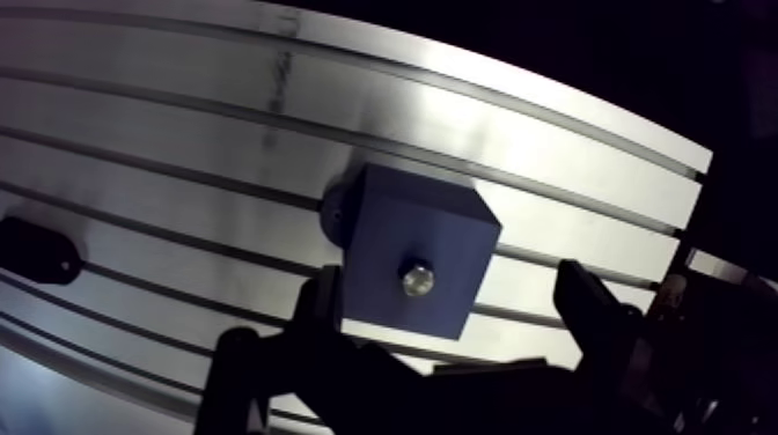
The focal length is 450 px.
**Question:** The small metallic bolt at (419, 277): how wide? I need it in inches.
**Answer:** approx. 0.7in

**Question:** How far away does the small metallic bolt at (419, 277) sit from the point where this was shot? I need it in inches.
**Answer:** approx. 8.9in

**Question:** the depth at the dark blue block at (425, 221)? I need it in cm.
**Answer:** approx. 22.6cm

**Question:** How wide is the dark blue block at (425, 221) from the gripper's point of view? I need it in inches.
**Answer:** approx. 2.9in

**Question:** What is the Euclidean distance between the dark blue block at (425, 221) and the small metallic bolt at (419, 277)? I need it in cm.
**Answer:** approx. 2.9cm

